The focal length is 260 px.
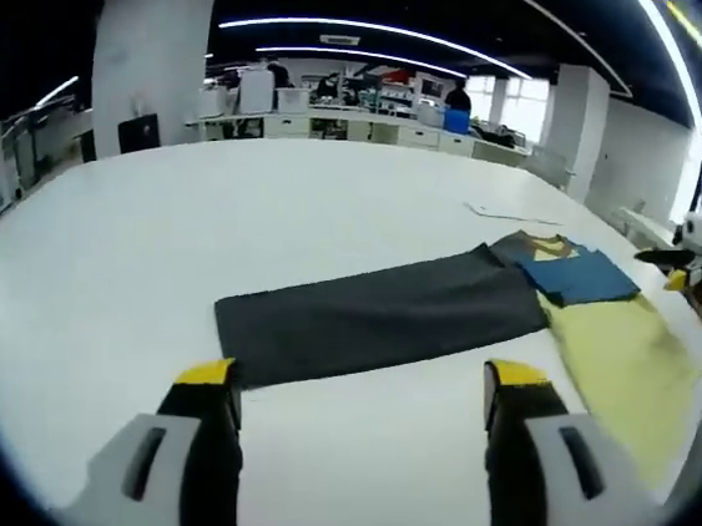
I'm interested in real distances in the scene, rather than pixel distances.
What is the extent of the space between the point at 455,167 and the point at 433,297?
653 mm

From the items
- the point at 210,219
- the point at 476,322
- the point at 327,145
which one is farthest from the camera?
the point at 327,145

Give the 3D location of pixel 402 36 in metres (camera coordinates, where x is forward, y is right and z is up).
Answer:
(3.905, 1.034, 4.741)

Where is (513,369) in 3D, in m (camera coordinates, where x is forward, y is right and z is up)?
(0.100, 0.076, -0.051)

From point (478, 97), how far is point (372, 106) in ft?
9.518

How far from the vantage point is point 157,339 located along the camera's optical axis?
183mm

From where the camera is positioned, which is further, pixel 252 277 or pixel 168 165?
pixel 168 165

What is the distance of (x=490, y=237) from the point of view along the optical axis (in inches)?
14.81

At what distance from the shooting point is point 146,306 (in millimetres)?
213

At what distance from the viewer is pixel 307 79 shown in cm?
507.7

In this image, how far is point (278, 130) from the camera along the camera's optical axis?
1.939 m

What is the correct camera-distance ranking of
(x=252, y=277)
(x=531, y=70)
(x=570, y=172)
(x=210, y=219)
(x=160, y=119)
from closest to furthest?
(x=252, y=277)
(x=210, y=219)
(x=160, y=119)
(x=570, y=172)
(x=531, y=70)

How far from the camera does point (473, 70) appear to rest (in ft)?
15.784

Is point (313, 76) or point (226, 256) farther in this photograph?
point (313, 76)

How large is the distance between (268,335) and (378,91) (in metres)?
6.357

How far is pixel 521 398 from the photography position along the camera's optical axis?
0.077 metres

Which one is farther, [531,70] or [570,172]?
[531,70]

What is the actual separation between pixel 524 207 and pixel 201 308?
2.187 ft

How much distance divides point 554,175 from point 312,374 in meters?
3.214

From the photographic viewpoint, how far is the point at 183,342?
0.188 m

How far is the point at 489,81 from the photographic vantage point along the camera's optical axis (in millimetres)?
4761

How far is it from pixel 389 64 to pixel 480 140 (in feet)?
14.825

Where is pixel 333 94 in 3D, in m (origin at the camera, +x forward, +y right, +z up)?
(5.068, -0.425, 3.821)
